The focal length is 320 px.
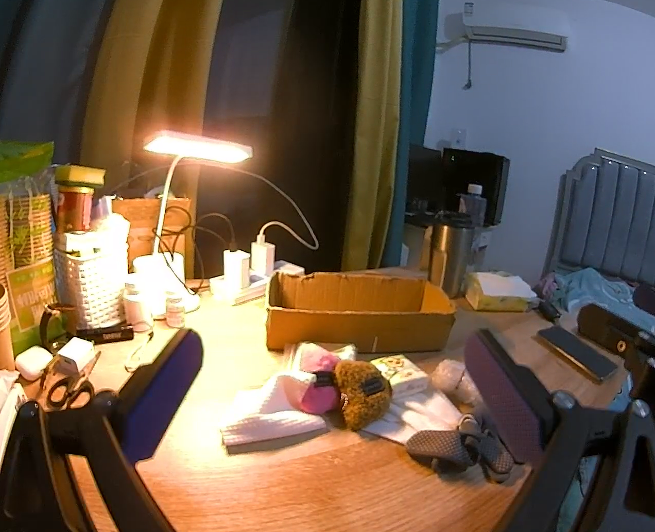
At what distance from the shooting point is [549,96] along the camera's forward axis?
5.071 ft

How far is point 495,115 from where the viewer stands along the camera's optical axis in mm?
1816

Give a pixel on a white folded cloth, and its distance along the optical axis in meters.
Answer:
[272,421], 0.263 meters

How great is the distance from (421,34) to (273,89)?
1095 millimetres

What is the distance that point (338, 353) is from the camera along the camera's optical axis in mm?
367

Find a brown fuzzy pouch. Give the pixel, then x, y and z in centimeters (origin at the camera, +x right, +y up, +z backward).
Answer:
[364,395], at (3.6, -12.9, -29.2)

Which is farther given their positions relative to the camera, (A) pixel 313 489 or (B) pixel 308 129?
(B) pixel 308 129

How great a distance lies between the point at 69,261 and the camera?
307 mm

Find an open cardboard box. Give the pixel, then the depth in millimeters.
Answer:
[359,331], 401 millimeters

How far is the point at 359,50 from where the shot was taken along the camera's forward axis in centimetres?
97.2

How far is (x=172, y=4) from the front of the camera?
1.474 feet

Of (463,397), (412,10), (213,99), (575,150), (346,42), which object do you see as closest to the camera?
(463,397)

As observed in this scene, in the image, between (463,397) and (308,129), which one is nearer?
(463,397)

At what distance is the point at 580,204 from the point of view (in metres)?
1.583

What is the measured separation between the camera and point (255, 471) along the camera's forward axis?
0.224m

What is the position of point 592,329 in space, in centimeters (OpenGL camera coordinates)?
(14.5, -3.8, -12.5)

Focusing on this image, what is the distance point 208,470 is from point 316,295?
1.092 ft

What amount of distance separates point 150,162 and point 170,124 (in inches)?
3.58

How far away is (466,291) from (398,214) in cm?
71.7

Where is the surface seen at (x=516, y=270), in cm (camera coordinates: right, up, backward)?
(136.3, -5.4, -199.5)

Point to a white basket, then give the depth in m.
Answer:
(89,282), 0.328 m

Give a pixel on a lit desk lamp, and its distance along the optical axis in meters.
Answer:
(197,151), 0.352 meters
